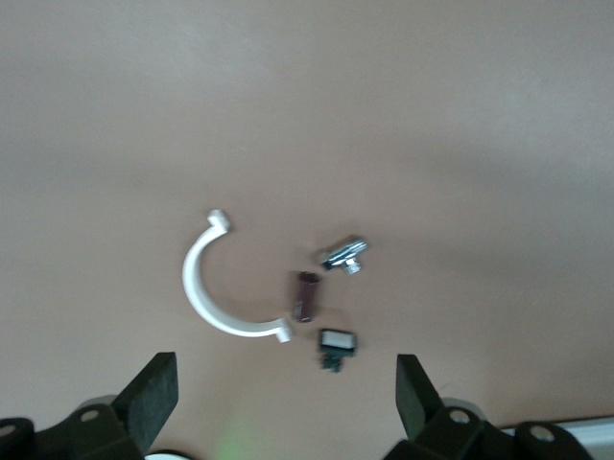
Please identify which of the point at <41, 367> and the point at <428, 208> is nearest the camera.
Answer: The point at <428, 208>
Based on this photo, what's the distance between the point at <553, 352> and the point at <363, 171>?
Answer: 37.2 centimetres
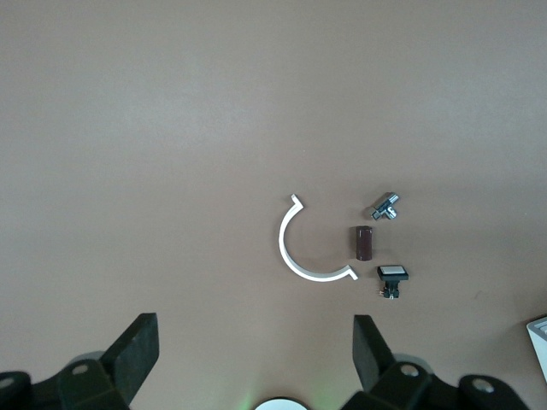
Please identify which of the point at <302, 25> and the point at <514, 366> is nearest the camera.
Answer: The point at <302, 25>
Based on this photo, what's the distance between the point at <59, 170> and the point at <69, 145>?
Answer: 5.5 centimetres
